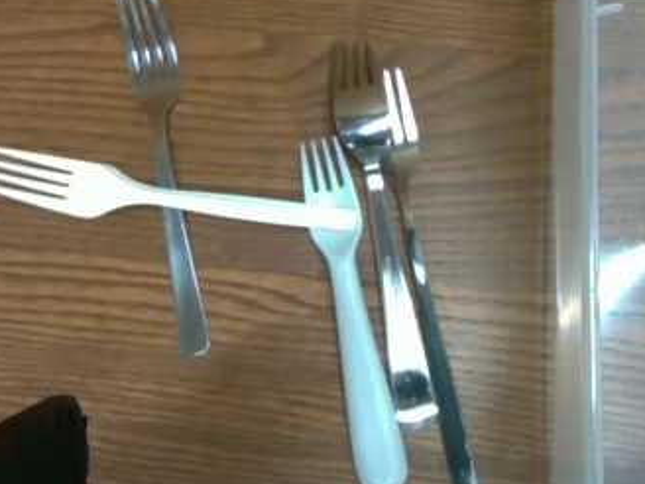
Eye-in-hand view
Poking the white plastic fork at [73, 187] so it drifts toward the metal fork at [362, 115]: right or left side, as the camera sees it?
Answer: left
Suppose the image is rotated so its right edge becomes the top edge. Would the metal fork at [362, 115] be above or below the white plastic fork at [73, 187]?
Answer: above
